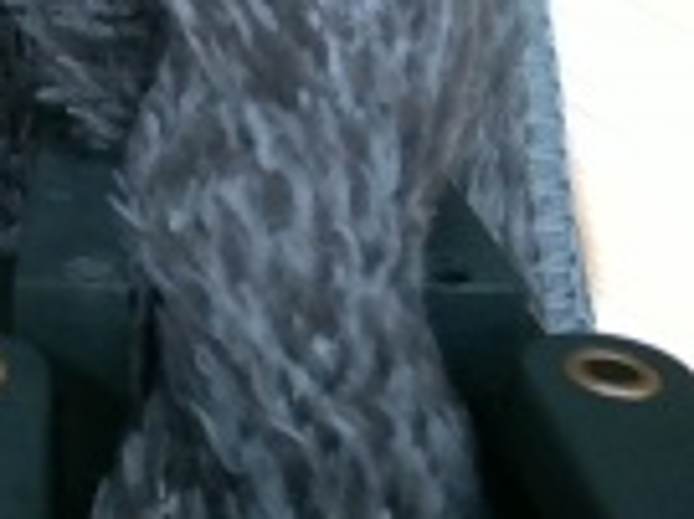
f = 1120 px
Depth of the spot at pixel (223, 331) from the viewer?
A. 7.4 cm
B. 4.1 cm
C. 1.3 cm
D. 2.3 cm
A
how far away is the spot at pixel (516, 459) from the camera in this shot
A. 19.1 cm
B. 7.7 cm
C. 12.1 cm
B
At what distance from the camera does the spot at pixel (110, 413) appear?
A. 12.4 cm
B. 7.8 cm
B
